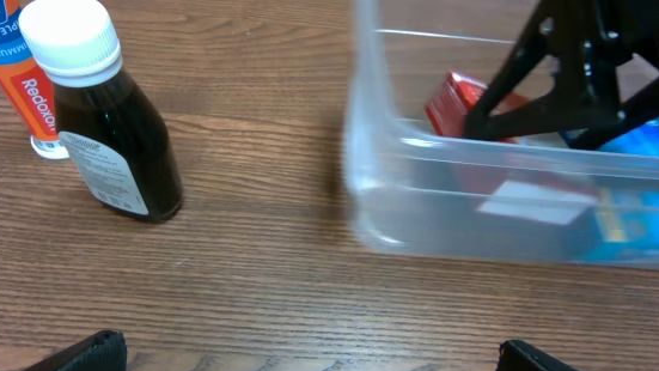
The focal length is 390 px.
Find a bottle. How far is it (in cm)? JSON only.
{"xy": [110, 126], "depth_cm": 16.3}
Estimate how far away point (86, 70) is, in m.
0.143
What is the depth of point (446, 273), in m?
0.223
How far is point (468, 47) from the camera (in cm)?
35.4
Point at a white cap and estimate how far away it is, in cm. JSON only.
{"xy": [67, 29], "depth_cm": 13.6}
